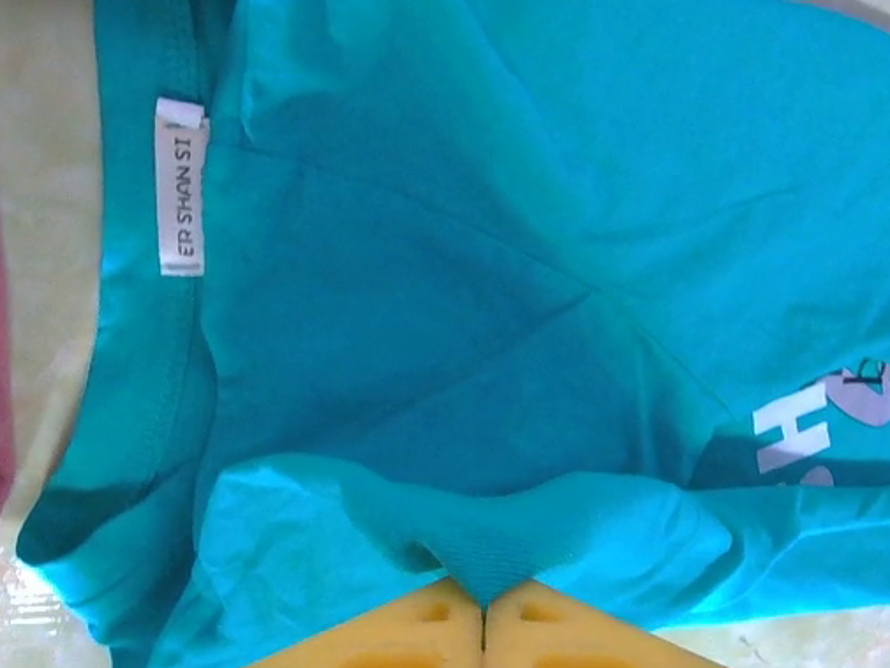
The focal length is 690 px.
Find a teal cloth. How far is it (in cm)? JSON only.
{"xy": [584, 222], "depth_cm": 20.5}
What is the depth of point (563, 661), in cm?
7.0
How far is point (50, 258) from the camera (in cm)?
17.2
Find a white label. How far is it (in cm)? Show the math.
Location: (180, 122)
Opposite edges: (182, 103), (182, 275)
Span in the image = 275 - 103 = 172 px
Real span: about 4.3 cm
Distance = focal length * real span / span in the image = 690 * 4.3 / 172 = 17.2 cm
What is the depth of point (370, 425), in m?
0.202
